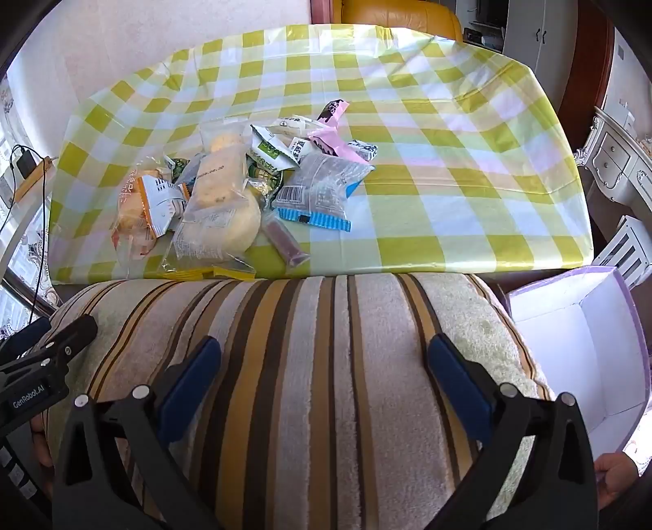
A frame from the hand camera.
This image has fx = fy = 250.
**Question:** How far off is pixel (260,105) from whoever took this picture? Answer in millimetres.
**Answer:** 408 mm

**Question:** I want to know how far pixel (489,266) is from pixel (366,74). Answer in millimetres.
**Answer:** 494 mm

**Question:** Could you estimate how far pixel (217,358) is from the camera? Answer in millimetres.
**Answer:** 99 mm

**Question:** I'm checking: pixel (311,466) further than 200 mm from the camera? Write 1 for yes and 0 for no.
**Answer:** 0

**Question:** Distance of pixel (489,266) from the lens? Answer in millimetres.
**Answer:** 195 mm

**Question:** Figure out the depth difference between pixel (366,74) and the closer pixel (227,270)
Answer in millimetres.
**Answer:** 260 mm

